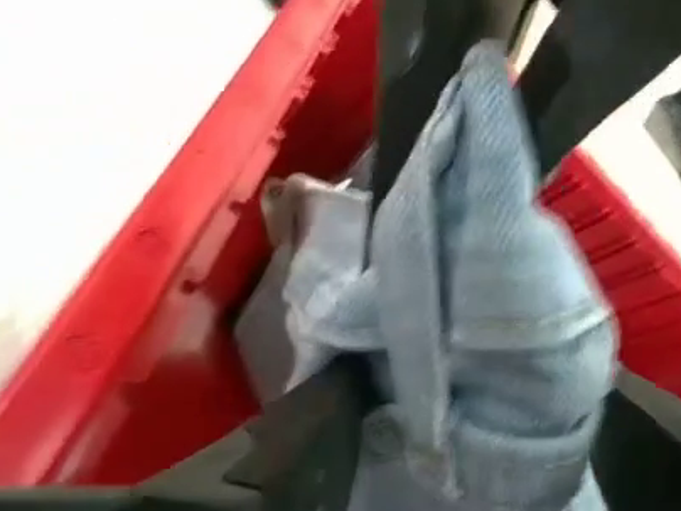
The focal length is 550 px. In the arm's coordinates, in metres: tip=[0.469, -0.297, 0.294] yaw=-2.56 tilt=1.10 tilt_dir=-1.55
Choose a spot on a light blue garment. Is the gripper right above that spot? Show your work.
Light blue garment: pixel (461, 304)
Going straight down, the gripper lands at: (42, 499)
Gap right in the image ≈ -0.024 m (as if seen from straight overhead; perspective puts the point's pixel right of the landing spot)
Gap up in the image ≈ 0.002 m
Image right, in the arm's axes = (cos(yaw), sin(yaw)) = (cos(-2.56), sin(-2.56)) = (-0.836, -0.549)
Image up, in the arm's axes = (-sin(yaw), cos(yaw)) = (0.549, -0.836)
Move = gap right × image right + gap up × image up = -0.024 × (-0.836, -0.549) + 0.002 × (0.549, -0.836) = (0.021, 0.012) m
Target = tip + move = (0.469, -0.297) + (0.021, 0.012) = (0.490, -0.285) m
Length of the move = √(0.021² + 0.012²) = 0.024 m
Lined up (within 0.02 m)? 0.024 ≥ 0.02, so no
